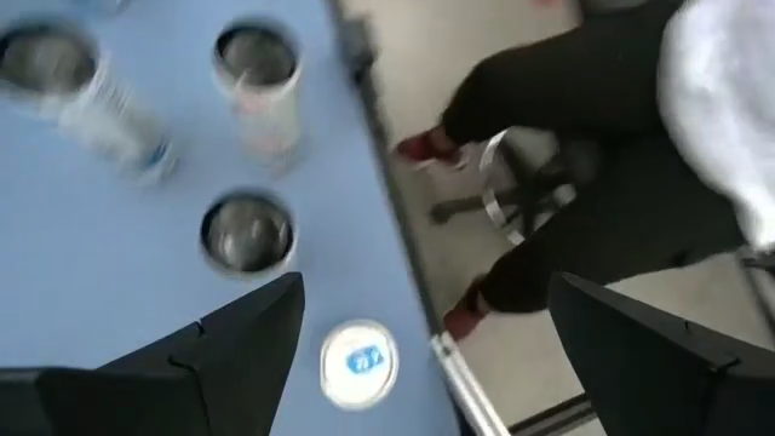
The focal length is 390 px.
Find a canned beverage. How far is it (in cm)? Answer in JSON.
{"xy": [55, 74], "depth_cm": 23.0}
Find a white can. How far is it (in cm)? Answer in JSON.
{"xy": [257, 47], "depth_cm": 26.8}
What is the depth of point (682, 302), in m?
1.446
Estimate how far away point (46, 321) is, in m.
0.316
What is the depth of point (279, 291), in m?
0.091
